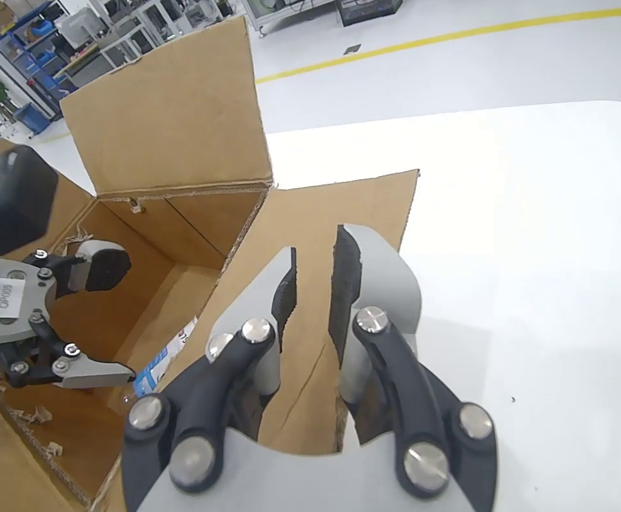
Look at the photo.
The spot at pixel column 557, row 497 has a depth from the camera of 19.2 cm.
Behind the spot at pixel column 491, row 264, at a greater camera distance, sits the spot at pixel column 413, row 21, by 174.9 cm.
Relative to the camera, the spot at pixel column 302, row 9 sits at a depth of 281.6 cm.
Of the spot at pixel column 540, row 236 and the spot at pixel column 366, row 91, the one with the larger depth is the spot at pixel column 366, row 91.
In this image, the depth of the spot at pixel column 43, row 341 is roughly 21.6 cm.
